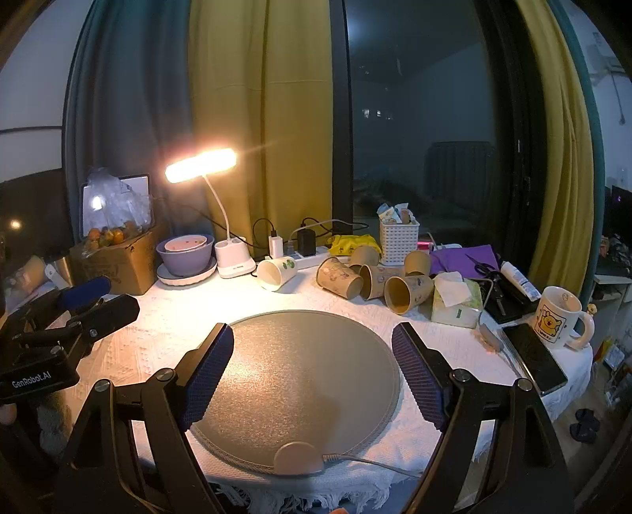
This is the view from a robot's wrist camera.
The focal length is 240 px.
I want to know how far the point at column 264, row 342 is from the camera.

Roughly 0.375 m from the viewpoint.

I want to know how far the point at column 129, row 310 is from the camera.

Roughly 0.119 m from the viewpoint.

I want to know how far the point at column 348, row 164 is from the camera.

Roughly 0.671 m from the viewpoint.

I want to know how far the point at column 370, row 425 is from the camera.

Roughly 0.227 m from the viewpoint.

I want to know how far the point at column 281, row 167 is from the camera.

Roughly 0.595 m from the viewpoint.

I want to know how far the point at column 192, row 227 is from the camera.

Roughly 0.647 m from the viewpoint.

